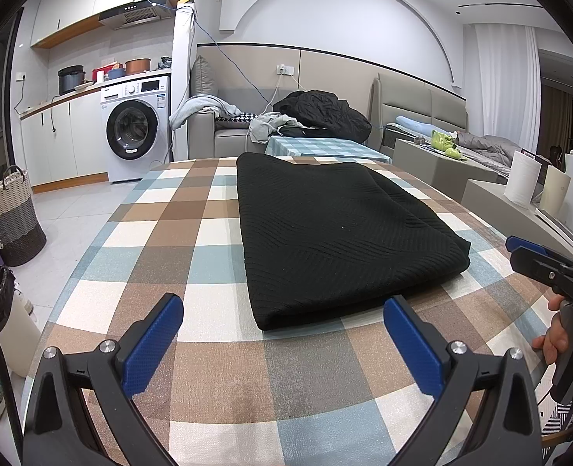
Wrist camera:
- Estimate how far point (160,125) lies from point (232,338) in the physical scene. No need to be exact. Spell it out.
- eight feet
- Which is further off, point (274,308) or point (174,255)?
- point (174,255)
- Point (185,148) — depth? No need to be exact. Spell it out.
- six feet
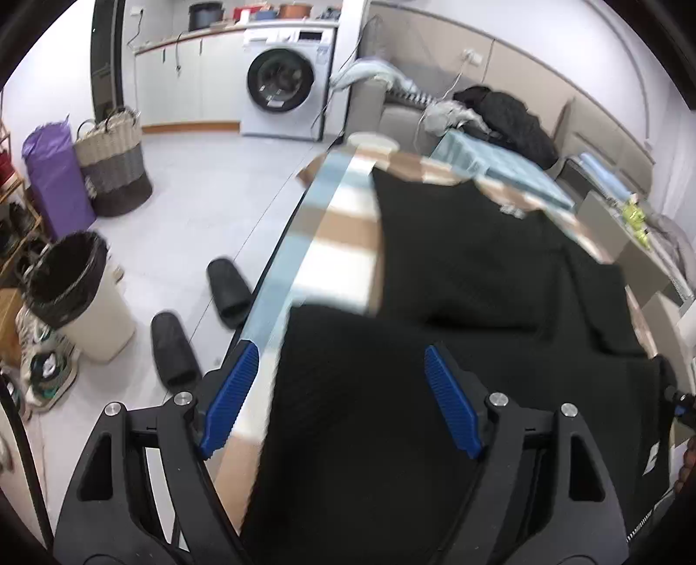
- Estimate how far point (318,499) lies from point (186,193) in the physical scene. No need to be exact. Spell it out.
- five feet
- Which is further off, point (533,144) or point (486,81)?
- point (486,81)
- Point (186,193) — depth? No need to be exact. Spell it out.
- four feet
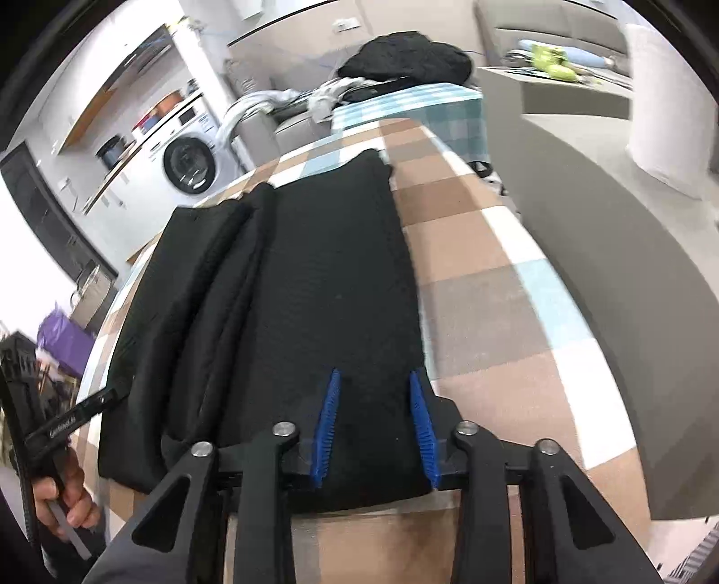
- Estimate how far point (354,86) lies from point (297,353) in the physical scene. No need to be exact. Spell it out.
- five feet
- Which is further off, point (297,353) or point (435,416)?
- point (297,353)
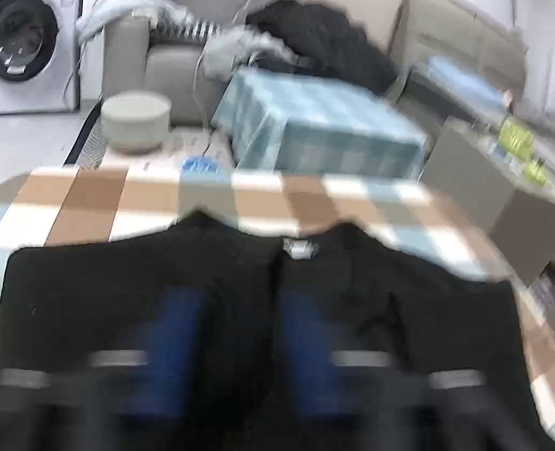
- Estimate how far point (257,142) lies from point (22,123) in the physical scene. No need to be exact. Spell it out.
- five feet
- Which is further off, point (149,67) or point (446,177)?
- point (149,67)
